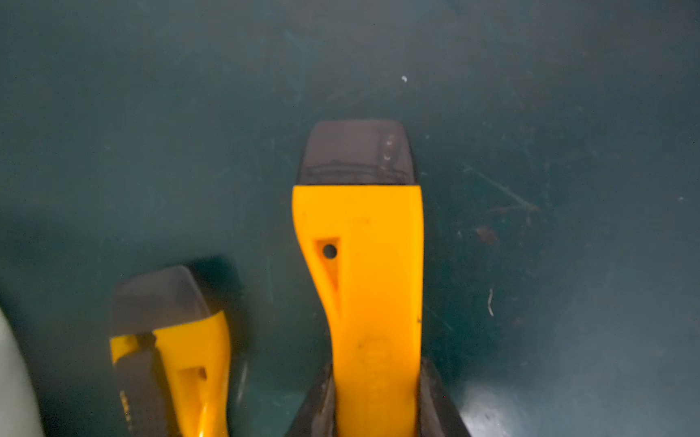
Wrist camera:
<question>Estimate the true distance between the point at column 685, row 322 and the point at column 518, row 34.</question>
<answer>Roughly 103mm</answer>
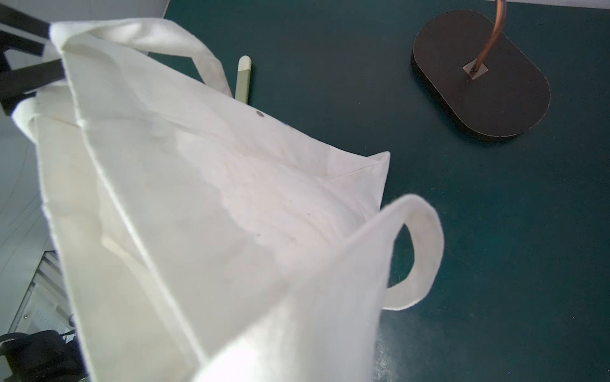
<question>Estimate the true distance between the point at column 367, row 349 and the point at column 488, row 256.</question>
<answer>Roughly 315mm</answer>
